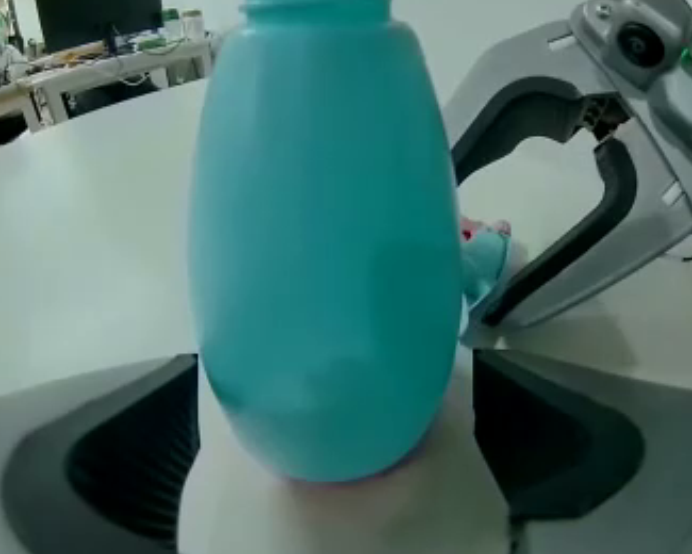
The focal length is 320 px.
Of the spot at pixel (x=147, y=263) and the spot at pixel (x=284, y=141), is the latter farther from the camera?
no
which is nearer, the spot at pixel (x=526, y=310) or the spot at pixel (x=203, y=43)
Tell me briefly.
Going with the spot at pixel (x=526, y=310).
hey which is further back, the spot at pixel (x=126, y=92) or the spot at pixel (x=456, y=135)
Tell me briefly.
The spot at pixel (x=126, y=92), I'd say.
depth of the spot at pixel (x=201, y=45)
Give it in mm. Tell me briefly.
Close to 1211 mm.
